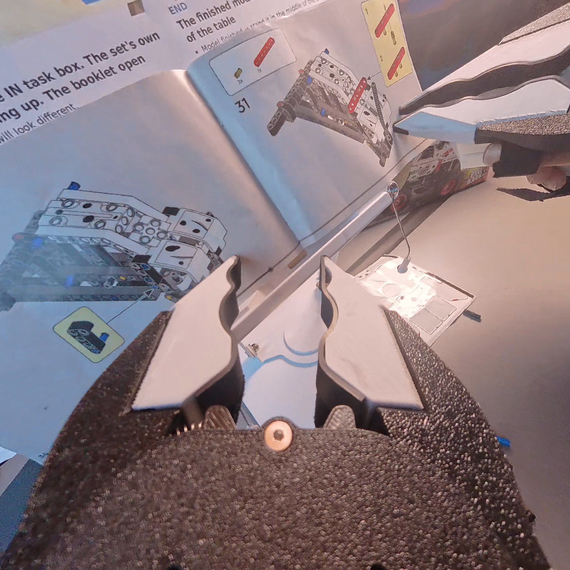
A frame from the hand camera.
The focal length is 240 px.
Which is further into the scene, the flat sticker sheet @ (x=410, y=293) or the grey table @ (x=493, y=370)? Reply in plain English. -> The flat sticker sheet, by depth.
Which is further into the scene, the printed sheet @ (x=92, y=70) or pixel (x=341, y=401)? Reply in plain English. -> The printed sheet @ (x=92, y=70), by depth.
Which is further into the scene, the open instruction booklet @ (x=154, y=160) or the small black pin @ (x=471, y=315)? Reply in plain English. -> The small black pin, by depth.
